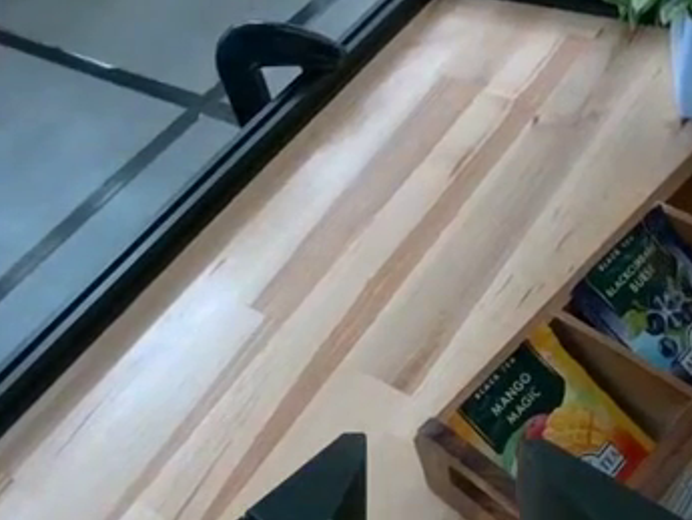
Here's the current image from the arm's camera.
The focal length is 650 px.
Ranking the objects by how close they appear to the image's bottom edge, closest first, does the yellow sachet @ (560, 410) rank above the dark blue sachet @ (660, 292)?
Answer:
yes
Would the dark blue sachet @ (660, 292) be left of centre in a horizontally flipped copy of this image?
Answer:
yes
